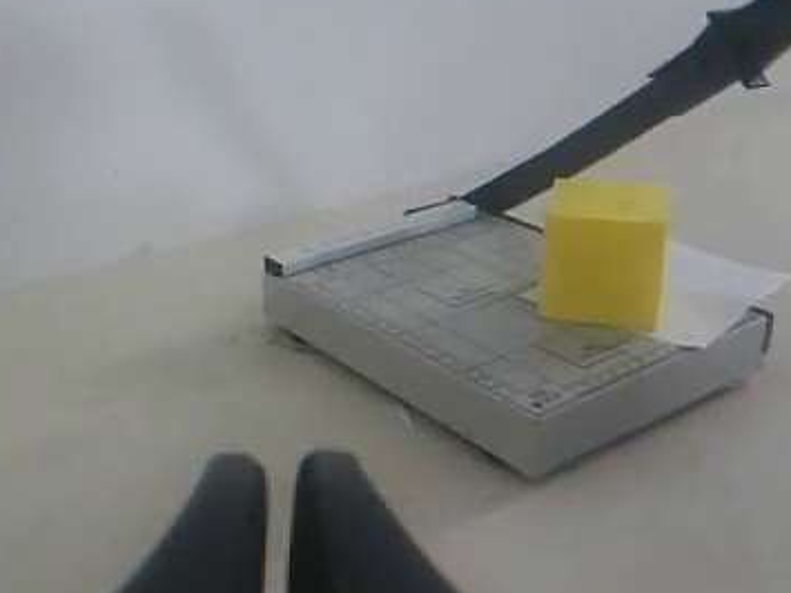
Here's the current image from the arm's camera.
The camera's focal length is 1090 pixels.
### To place the trimmer board near x=413, y=302 at the yellow cube near x=604, y=228, which direction across the image would it travel, left or right?
Right

### Is the yellow cube near x=604, y=228 too wide for fingers limited to a 9 cm opening? Reply YES or NO.
NO

